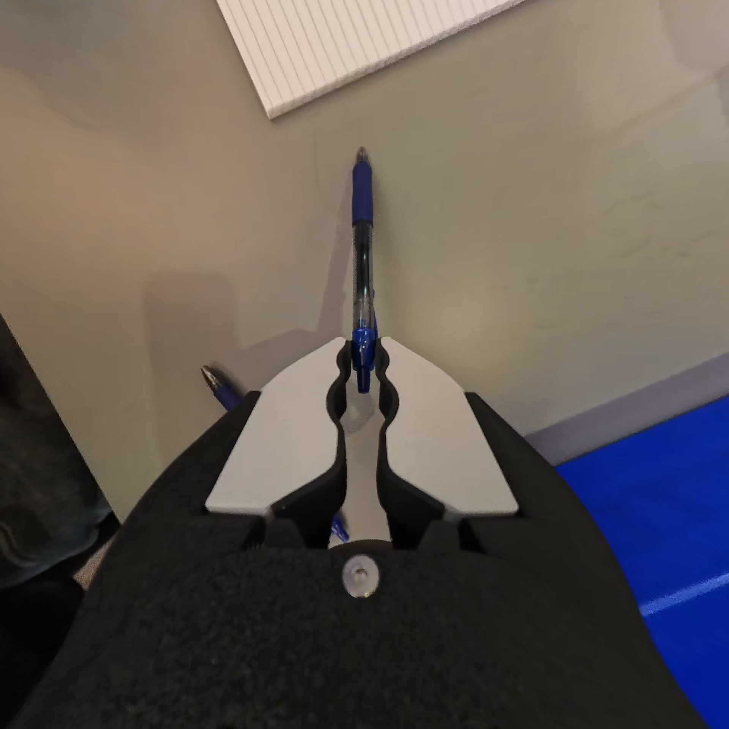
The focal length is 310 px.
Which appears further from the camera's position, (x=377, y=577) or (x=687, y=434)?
(x=687, y=434)

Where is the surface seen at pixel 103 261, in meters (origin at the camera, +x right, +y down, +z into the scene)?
(-0.151, -0.060, 0.177)

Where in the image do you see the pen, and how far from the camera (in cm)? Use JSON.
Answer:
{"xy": [362, 236], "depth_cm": 15.3}

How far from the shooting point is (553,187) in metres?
0.19

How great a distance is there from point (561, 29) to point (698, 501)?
25.9 centimetres

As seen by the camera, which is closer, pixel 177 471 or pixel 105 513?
pixel 177 471

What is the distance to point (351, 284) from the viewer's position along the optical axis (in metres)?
0.19

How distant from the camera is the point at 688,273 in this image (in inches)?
7.77

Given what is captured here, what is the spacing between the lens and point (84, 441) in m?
0.19

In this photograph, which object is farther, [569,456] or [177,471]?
[569,456]

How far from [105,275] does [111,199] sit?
0.139 ft

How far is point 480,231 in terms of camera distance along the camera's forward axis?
18.8 centimetres

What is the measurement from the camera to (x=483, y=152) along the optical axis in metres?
0.18

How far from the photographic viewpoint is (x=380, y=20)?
0.549ft

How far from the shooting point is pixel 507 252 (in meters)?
0.19

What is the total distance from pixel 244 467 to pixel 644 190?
26.8cm

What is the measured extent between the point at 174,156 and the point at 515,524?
0.761ft

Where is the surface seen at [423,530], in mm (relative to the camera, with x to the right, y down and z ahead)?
(14, 38, 70)
